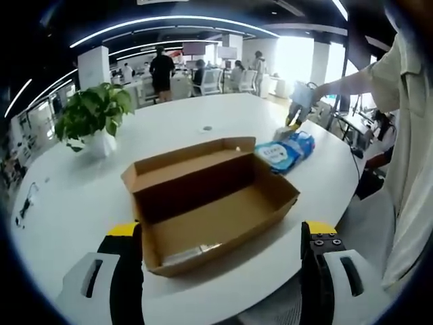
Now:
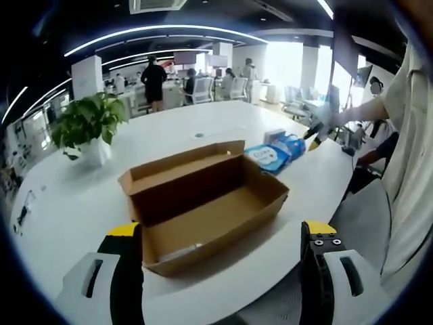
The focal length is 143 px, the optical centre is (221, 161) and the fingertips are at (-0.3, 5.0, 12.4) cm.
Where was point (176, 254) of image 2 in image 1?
[180, 257]
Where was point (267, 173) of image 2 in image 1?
[277, 173]
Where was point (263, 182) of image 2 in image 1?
[273, 182]
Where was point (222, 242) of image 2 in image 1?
[229, 247]
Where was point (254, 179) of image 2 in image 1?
[263, 179]
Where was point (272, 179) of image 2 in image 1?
[283, 180]
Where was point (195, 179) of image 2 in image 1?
[203, 177]
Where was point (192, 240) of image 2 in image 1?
[197, 240]
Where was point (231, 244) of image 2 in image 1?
[238, 246]
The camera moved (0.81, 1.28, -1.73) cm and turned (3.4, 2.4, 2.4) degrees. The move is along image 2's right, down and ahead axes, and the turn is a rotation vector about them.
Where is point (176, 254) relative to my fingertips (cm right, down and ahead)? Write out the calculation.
Same point in image 1: (180, 257)
Lens distortion: large, but it mostly cancels out here
Corrected for the turn = (180, 257) rotated by (-3.4, -2.4, -2.4) degrees = (176, 273)
Parallax in y = 273 - 254 = 19 px
Pixels from centre = 273 - 161 = 112 px
Depth = (focal length * move down - pixels from centre * move ahead) / parallax = (143 * 1.28 - 112 * (-1.73)) / 19 = (183.04 - (-193.76)) / 19 = 376.8 / 19 = 19.8 cm
Right of the camera ~ -7.7 cm
Down from the camera ~ 16.0 cm
Offset = (right, down, depth) - fingertips = (-7.7, 16.0, 19.8) - (-0.3, 5.0, 12.4) = (-7.4, 11.0, 7.4) cm
Would closing now pinch that exact spot? no
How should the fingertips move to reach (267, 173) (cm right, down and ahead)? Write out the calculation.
Same point in image 1: (277, 173)
Lens distortion: small
Corrected for the turn = (277, 173) rotated by (-3.4, -2.4, -2.4) degrees = (271, 179)
Parallax in y = 179 - 173 = 6 px, too small to triangulate
Depth by eye ~ 30.8 cm
Right of the camera ~ 10.2 cm
Down from the camera ~ 2.8 cm
Offset = (right, down, depth) - fingertips = (10.2, 2.8, 30.8) - (-0.3, 5.0, 12.4) = (10.5, -2.2, 18.4) cm
Would closing now pinch that exact spot? no
